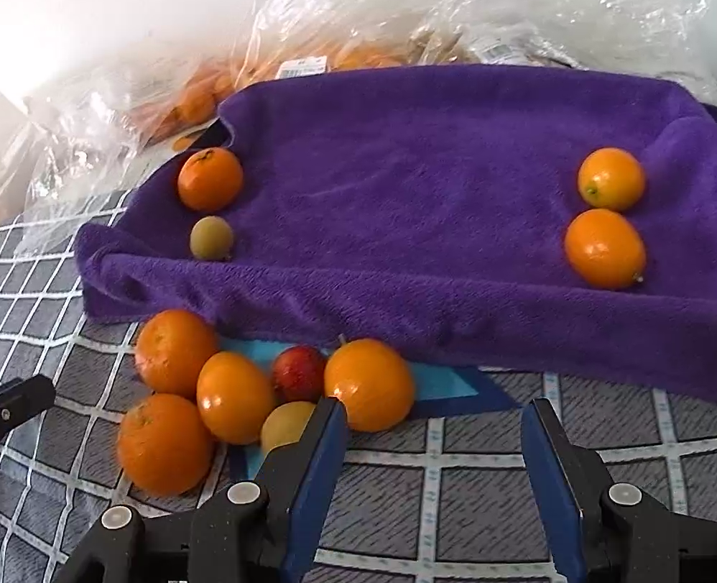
The photo places pixel [705, 425] at a depth of 11.8 cm.
The photo places pixel [150, 543] at a depth of 6.9 cm.
The photo places pixel [174, 531] at a depth of 7.3 cm.
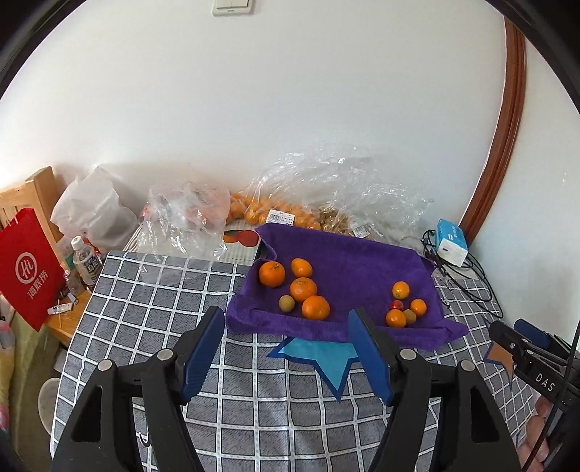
The photo places pixel [346, 386] at a depth of 24.7 cm.
The photo places pixel [169, 338] at a depth of 25.9 cm.
The photo places pixel [374, 293] at a depth of 36.8 cm.
